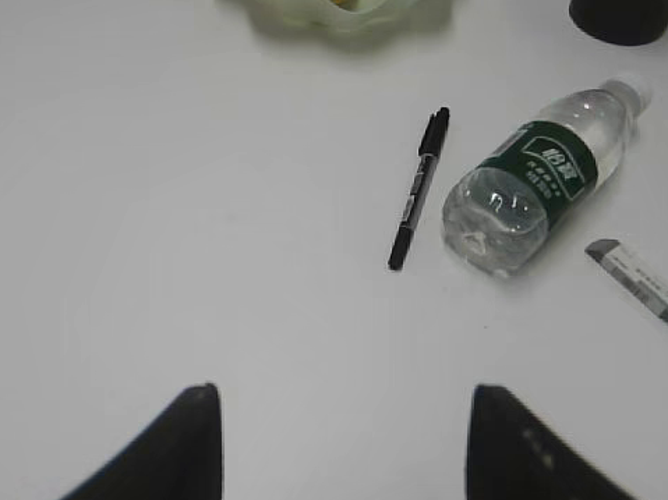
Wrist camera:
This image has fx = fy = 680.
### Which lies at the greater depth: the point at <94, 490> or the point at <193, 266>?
Looks like the point at <193, 266>.

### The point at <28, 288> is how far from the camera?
The camera is 398 mm from the point at <28, 288>.

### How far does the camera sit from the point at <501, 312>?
Somewhere near 395 mm.

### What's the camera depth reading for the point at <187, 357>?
374 mm or so.

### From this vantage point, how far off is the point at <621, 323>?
Estimated at 393 mm.

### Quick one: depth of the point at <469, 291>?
About 403 mm from the camera.

